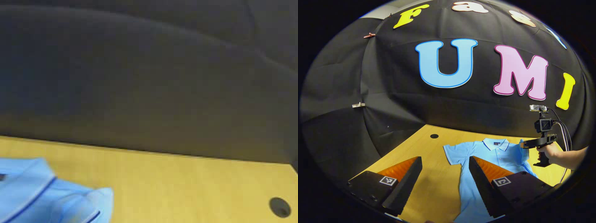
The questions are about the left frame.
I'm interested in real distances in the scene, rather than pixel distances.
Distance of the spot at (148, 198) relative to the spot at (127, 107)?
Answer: about 0.141 meters
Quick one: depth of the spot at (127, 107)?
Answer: about 0.290 meters
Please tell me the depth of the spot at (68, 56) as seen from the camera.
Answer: about 0.217 meters
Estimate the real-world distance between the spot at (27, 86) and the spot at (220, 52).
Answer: about 0.223 meters
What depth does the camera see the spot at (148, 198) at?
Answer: about 0.295 meters
